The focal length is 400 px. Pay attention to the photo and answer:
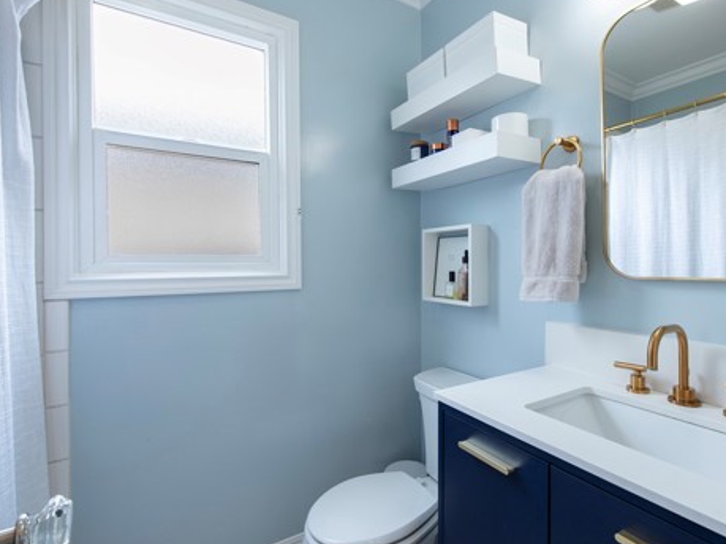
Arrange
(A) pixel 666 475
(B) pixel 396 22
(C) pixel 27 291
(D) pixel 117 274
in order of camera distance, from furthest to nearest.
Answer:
(B) pixel 396 22 > (D) pixel 117 274 > (C) pixel 27 291 > (A) pixel 666 475

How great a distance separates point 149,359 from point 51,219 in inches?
20.3

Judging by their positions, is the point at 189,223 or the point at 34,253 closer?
the point at 34,253

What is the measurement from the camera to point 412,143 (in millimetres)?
1818

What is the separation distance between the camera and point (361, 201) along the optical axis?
175 cm

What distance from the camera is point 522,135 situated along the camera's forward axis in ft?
4.14

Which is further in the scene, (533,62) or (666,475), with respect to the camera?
(533,62)

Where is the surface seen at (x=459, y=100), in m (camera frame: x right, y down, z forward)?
(0.37, -0.64, 1.45)

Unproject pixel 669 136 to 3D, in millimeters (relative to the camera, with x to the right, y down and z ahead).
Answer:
(807, -355, 964)

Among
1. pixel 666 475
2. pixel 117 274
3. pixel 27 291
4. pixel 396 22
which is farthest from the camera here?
pixel 396 22

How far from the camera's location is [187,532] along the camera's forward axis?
1468 millimetres

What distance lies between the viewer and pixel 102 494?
1355mm

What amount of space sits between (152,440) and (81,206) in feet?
2.60

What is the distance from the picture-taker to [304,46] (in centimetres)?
164

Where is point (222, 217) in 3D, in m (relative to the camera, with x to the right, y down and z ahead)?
(-0.52, -0.21, 1.56)

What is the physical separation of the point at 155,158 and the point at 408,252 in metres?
1.07

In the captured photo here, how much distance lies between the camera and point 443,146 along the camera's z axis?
1568 mm

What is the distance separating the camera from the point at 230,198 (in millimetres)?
1570

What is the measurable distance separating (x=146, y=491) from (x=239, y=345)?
1.77 ft

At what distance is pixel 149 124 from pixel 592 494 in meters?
1.66

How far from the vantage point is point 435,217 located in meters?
1.80

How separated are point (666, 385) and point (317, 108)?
154 centimetres

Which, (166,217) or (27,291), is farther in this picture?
(166,217)
